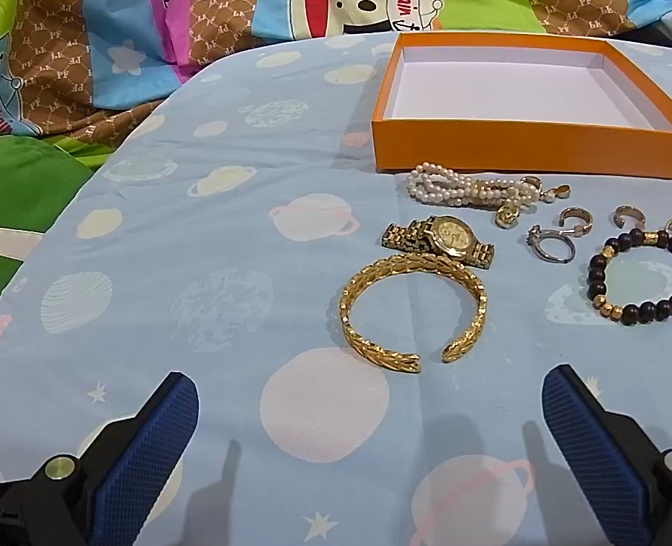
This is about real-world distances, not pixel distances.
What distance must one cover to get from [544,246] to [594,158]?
0.251 ft

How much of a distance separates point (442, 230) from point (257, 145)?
0.550 ft

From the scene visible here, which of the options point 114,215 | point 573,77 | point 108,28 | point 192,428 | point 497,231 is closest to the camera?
point 192,428

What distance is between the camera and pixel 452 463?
13.2cm

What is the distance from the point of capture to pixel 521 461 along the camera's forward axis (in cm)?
12.7

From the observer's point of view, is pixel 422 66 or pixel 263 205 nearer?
pixel 263 205

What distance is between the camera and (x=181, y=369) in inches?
6.93

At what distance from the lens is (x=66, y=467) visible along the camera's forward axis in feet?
0.229

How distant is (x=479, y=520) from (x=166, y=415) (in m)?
0.095

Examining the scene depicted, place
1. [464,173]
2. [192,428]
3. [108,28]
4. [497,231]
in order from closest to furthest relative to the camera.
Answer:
[192,428], [497,231], [464,173], [108,28]

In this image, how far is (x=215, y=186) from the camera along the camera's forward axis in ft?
0.902

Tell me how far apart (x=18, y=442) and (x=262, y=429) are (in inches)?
4.75

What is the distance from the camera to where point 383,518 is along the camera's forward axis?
0.403 ft

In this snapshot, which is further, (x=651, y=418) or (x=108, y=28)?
(x=108, y=28)

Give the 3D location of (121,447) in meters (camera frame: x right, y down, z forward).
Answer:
(-0.045, 0.036, 0.079)

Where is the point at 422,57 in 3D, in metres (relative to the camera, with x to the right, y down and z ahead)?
(0.081, -0.206, 0.384)

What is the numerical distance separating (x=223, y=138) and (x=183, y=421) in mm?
263

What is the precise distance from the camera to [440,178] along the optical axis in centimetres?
23.7

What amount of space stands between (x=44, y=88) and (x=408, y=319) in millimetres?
605

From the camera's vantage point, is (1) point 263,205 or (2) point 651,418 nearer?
(2) point 651,418

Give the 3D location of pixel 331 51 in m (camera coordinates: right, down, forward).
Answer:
(-0.008, -0.243, 0.448)

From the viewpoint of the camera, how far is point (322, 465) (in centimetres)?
13.9

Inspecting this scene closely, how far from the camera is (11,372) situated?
0.604ft
